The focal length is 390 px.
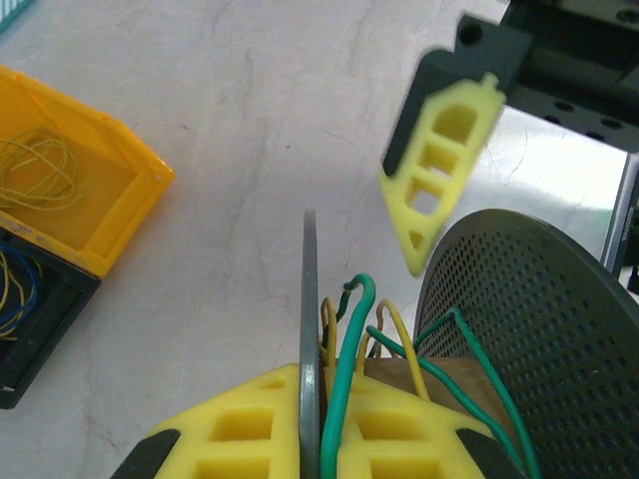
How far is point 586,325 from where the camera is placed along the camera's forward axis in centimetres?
8.8

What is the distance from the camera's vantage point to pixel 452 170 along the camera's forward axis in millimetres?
122

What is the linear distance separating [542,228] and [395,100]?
391 mm

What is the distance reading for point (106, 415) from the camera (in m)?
0.339

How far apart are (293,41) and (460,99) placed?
16.73 inches

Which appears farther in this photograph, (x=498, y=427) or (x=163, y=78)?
(x=163, y=78)

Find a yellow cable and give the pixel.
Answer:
(407, 346)

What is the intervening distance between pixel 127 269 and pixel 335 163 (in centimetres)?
24.0

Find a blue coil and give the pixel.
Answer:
(15, 284)

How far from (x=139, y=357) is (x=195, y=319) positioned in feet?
0.193

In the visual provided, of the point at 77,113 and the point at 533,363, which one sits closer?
the point at 533,363

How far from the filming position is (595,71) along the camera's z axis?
11.9cm

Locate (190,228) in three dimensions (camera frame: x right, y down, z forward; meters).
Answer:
(-0.125, -0.013, 0.395)

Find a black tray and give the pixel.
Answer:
[41, 339]

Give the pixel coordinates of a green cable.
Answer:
(343,379)

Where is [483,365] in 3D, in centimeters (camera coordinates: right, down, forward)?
(5.8, 4.3, 13.3)

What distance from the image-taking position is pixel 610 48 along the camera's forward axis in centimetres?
11.5

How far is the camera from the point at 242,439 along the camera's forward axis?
7.2 centimetres

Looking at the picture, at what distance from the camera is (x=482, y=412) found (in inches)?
4.66

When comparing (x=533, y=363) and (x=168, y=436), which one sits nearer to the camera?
(x=168, y=436)

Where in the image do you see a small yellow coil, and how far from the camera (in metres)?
(41, 169), 0.393 metres

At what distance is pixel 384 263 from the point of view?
39.8 centimetres
